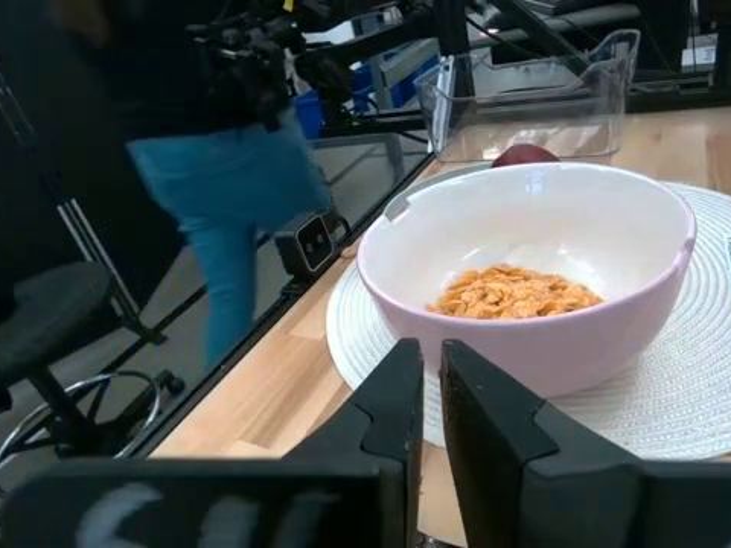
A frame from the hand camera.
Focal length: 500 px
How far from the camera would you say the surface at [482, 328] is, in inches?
About 8.2 in
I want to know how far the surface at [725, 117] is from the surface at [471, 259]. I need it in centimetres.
About 46.2 cm
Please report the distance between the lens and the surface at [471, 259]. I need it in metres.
About 0.358 m
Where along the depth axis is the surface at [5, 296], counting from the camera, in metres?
About 1.571 m
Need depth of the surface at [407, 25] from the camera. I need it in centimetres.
About 85.7 cm
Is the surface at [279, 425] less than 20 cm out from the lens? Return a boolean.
False
